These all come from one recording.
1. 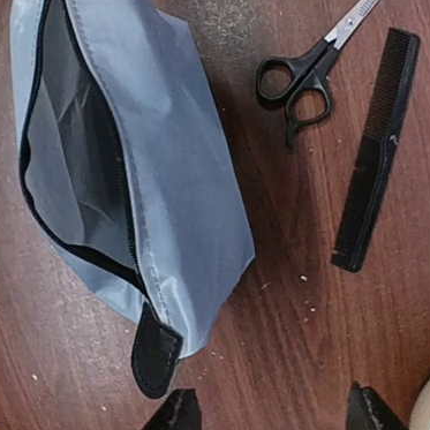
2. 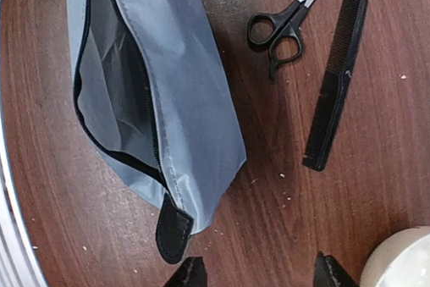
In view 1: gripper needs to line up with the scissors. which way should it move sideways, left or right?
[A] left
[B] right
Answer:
B
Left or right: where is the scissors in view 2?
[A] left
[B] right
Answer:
B
